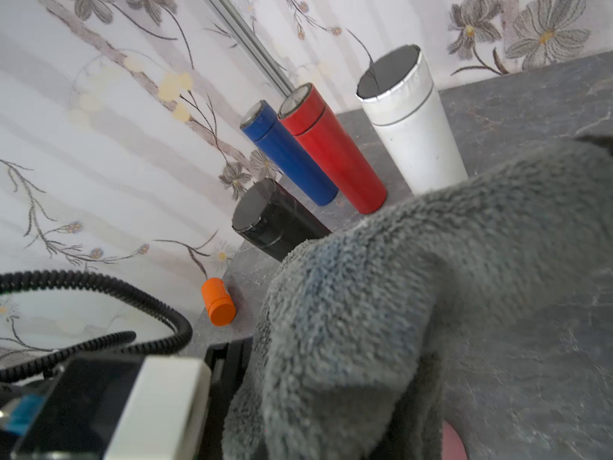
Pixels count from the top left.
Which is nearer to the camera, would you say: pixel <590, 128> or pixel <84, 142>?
Pixel <590, 128>.
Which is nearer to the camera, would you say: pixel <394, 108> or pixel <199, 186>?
Pixel <394, 108>.
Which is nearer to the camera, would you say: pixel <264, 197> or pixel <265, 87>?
Pixel <264, 197>.
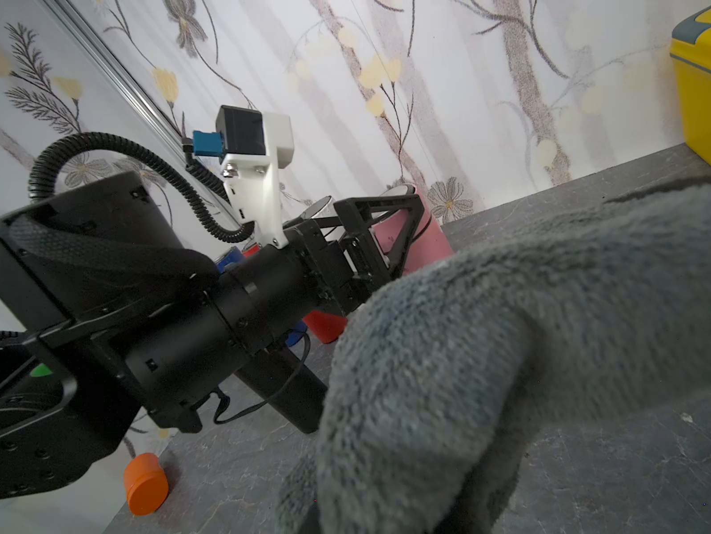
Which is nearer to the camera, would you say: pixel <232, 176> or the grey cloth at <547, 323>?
The grey cloth at <547, 323>.
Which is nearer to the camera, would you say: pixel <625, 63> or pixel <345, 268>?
Pixel <345, 268>.
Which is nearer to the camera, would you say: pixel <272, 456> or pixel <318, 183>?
Pixel <272, 456>.
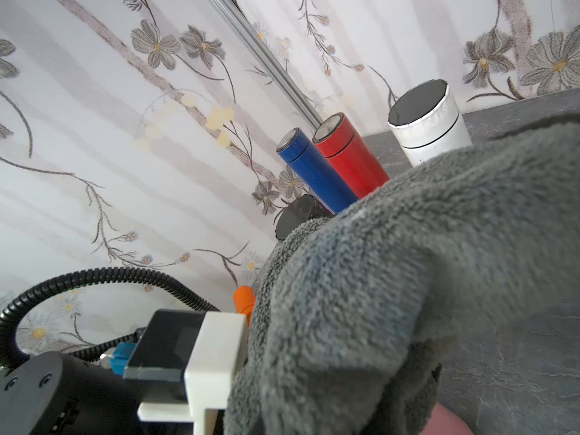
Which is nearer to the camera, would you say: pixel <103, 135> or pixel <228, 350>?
Pixel <228, 350>.
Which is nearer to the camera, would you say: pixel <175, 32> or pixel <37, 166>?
Pixel <37, 166>.
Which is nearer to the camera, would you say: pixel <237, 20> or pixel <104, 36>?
Pixel <104, 36>.
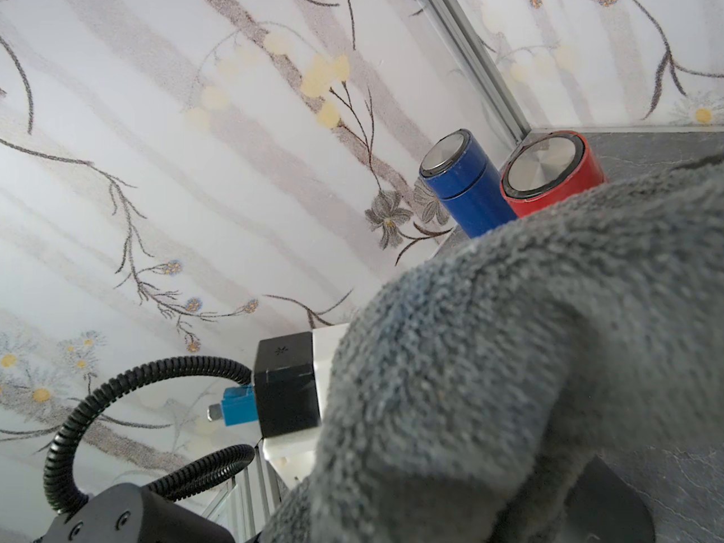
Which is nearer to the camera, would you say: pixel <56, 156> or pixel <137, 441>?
Pixel <56, 156>.
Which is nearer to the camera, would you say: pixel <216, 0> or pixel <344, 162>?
Pixel <216, 0>.
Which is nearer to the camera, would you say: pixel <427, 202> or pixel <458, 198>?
Pixel <458, 198>.
